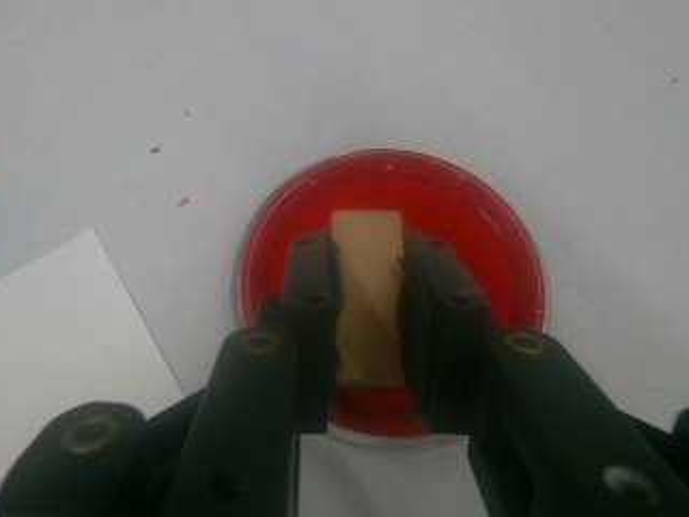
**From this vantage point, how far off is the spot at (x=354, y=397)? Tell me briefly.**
Roughly 9.2 cm from the viewpoint.

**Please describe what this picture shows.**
A dark two-fingered gripper holds a tan rectangular block over a round, shallow red dish on a pale surface, with a white sheet lying to the left.

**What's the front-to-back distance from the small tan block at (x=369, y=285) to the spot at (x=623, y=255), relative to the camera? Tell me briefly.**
About 3.9 cm.

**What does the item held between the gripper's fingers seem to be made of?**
It seems to be made of wood.

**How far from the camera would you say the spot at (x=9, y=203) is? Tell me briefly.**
13.8 cm, roughly.

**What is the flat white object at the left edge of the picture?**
It appears to be a sheet of white paper.

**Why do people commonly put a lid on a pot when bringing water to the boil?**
A lid keeps heat in, so the water boils sooner.

